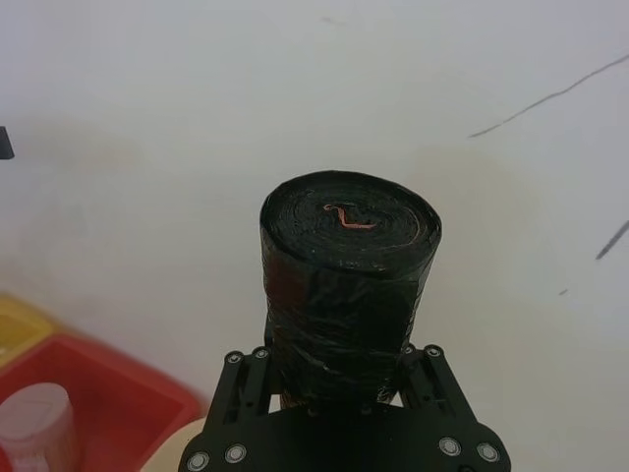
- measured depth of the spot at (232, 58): 22.3 cm.
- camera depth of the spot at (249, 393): 12.9 cm.
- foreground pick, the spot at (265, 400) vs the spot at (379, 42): The spot at (265, 400).
